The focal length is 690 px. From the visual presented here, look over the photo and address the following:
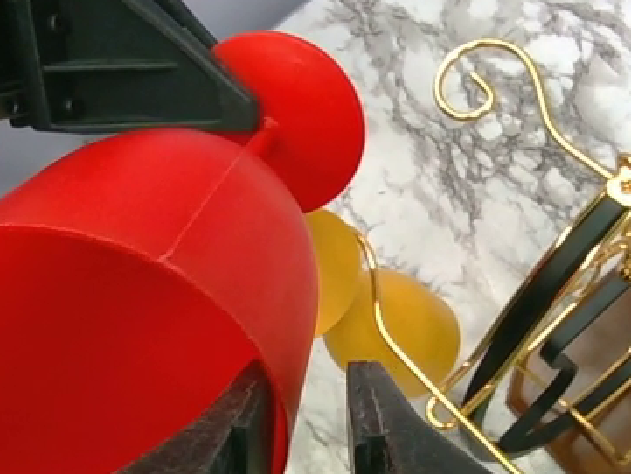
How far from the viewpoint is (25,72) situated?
0.263 meters

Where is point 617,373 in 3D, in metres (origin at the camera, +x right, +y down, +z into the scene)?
(0.219, 0.098, 0.483)

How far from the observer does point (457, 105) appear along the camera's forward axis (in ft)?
2.215

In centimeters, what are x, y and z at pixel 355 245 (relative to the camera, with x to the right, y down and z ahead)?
(2.1, 0.5, 35.1)

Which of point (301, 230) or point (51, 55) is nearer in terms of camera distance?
point (301, 230)

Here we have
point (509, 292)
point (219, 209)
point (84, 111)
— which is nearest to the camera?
point (219, 209)

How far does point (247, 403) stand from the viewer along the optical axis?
11.6 cm

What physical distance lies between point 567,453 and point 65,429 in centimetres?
42.7

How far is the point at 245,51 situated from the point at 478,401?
181 mm

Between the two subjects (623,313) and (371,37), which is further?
(371,37)

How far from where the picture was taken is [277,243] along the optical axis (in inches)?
6.04

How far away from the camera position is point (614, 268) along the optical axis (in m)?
0.348

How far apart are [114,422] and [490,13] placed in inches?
25.33

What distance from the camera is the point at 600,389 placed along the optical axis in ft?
1.574

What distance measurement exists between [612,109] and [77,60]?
492mm

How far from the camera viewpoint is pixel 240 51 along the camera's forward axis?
25.9cm

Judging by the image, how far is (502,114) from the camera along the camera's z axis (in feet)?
2.127

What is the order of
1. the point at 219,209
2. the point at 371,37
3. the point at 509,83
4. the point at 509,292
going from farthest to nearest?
the point at 371,37 → the point at 509,83 → the point at 509,292 → the point at 219,209

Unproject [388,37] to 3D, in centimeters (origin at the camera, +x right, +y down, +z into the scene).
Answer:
(7.9, -21.1, 74.3)

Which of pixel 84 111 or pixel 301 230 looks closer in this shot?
pixel 301 230

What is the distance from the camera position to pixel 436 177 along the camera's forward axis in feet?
2.126

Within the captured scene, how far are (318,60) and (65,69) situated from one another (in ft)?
0.308

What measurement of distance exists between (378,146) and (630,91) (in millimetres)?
235
